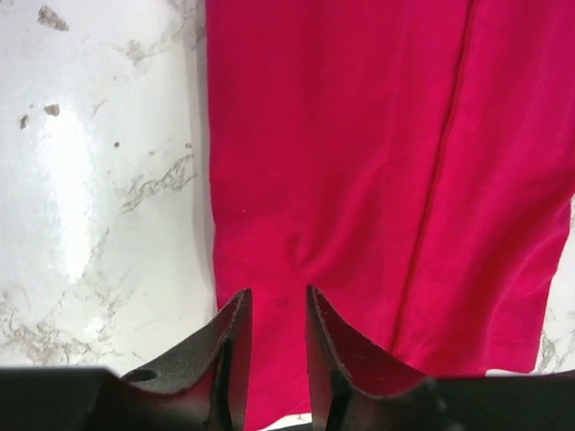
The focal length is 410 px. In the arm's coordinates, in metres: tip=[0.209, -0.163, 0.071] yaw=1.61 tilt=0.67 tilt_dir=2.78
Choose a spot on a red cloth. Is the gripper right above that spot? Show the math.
Red cloth: at (401, 141)
Where the gripper would land: (245, 259)
Offset right in the picture: about 0.083 m
Offset up in the picture: about 0.056 m
Picture right, in the arm's axes = (cos(yaw), sin(yaw)) = (cos(1.61), sin(1.61)) = (-0.039, 0.999)
Picture up, in the arm's axes = (-sin(yaw), cos(yaw)) = (-0.999, -0.039)
Move = offset right * picture right + offset up * picture up = 0.083 * (-0.039, 0.999) + 0.056 * (-0.999, -0.039) = (-0.059, 0.081) m
Goal = tip + move = (0.209, -0.163) + (-0.059, 0.081) = (0.150, -0.082) m
Distance to move = sqrt((-0.059)^2 + 0.081^2) = 0.100 m
Lined up (within 0.02 m)? 0.100 >= 0.02, so no
